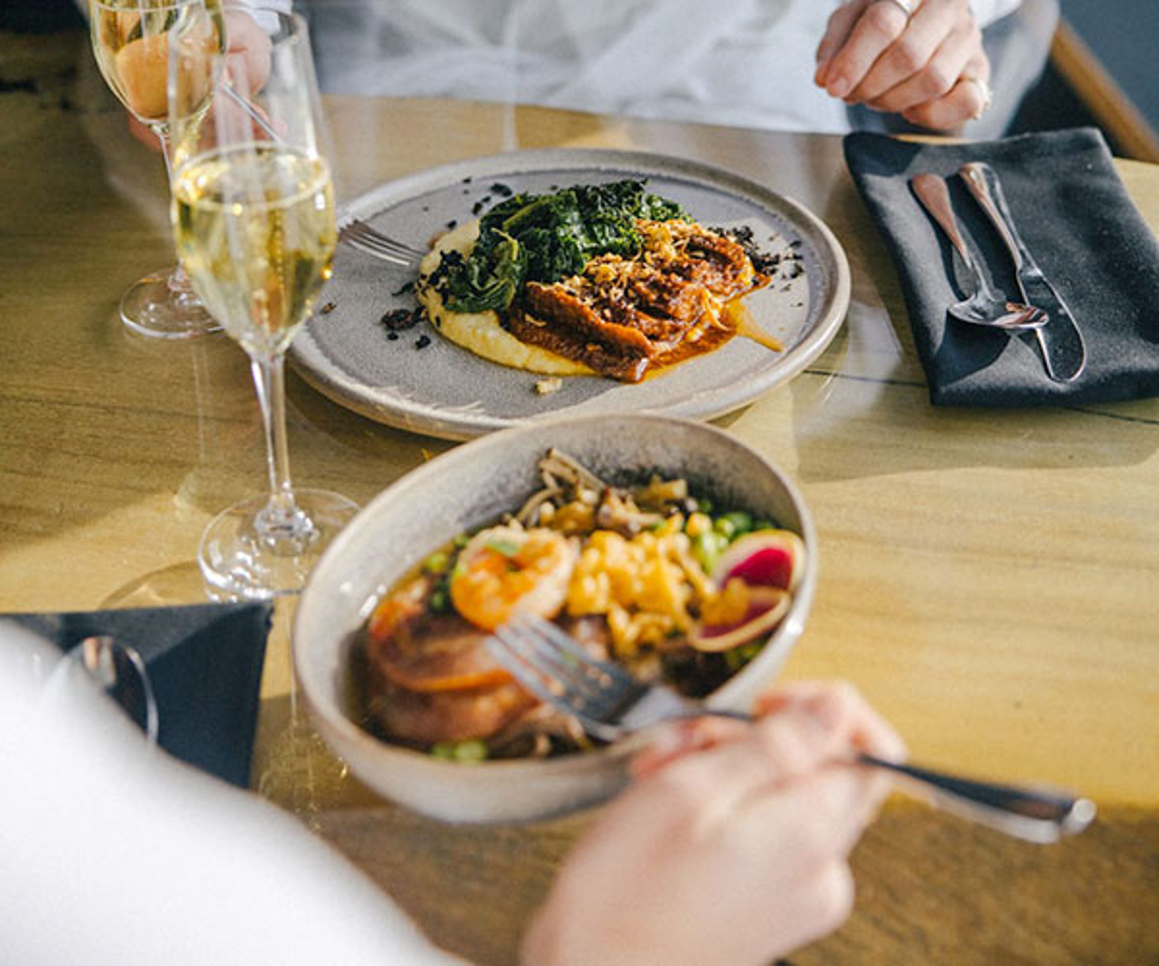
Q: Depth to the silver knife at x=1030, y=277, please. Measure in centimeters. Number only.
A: 84.8
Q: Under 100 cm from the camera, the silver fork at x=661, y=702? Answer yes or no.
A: Yes
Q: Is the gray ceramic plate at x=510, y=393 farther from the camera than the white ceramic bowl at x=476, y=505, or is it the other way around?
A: gray ceramic plate
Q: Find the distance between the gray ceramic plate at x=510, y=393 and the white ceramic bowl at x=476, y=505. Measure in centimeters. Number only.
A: 12.0
